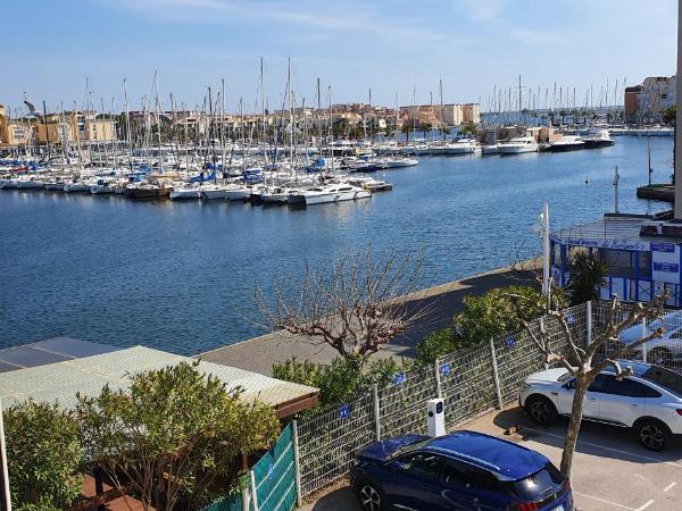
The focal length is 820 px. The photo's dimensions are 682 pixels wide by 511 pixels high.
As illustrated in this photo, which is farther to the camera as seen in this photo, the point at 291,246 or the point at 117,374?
the point at 291,246

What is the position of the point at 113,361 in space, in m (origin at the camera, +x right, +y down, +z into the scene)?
(-3.57, 1.66, 12.79)

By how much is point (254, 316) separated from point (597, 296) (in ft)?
56.1

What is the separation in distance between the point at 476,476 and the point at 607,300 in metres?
14.2

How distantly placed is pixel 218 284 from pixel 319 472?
3271 cm

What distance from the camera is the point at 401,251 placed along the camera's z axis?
2044 inches

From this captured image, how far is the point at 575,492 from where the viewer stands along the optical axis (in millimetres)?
12406

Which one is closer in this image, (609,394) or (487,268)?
(609,394)

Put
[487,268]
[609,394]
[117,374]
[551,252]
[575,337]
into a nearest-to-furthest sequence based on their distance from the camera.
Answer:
[117,374] → [609,394] → [575,337] → [551,252] → [487,268]

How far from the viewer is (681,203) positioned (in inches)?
1107

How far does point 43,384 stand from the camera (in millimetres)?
11297

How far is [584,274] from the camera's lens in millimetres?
22750

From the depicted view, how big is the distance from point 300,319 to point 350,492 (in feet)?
28.2

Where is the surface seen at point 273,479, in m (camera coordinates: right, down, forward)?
(-0.92, 3.05, 11.09)

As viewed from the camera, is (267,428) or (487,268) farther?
(487,268)

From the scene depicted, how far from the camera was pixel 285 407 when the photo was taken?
1137 centimetres

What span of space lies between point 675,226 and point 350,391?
15.3 metres

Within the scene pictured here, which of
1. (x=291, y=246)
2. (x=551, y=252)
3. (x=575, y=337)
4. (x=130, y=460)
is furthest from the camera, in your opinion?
(x=291, y=246)

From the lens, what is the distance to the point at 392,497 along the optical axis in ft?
36.8

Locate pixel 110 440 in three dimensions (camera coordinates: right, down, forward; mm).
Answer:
(-2454, 1969, 8711)

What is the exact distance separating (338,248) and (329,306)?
93.7 feet

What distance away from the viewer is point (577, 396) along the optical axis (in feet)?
34.5

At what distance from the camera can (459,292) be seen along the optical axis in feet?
94.4
